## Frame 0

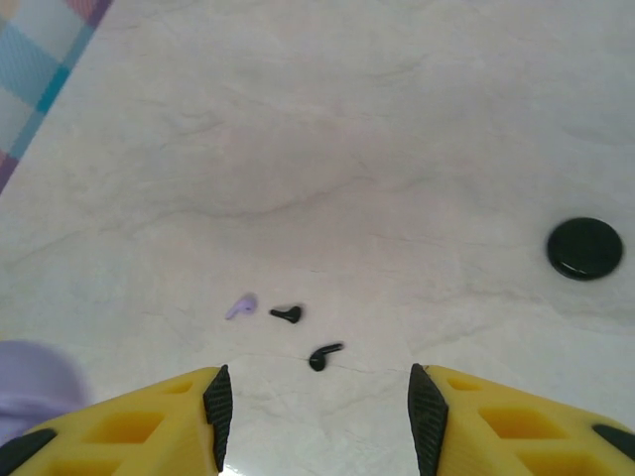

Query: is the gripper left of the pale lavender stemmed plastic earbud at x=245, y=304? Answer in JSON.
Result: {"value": false}
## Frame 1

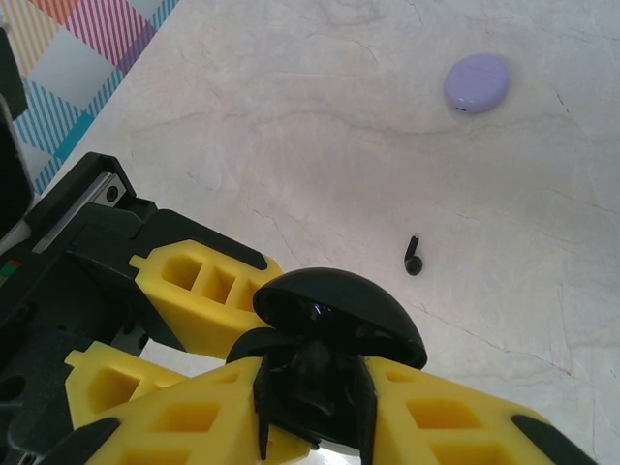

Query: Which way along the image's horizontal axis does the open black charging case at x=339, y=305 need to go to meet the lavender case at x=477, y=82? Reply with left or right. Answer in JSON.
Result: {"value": "right"}
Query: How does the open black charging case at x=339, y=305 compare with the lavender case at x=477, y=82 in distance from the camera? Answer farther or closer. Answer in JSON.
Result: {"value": "closer"}
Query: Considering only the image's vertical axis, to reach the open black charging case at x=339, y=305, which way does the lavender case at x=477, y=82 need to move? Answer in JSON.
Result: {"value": "down"}
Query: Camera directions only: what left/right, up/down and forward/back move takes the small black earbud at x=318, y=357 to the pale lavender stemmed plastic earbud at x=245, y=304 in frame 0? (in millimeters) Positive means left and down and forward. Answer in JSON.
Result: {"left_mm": 71, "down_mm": -38, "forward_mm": 45}
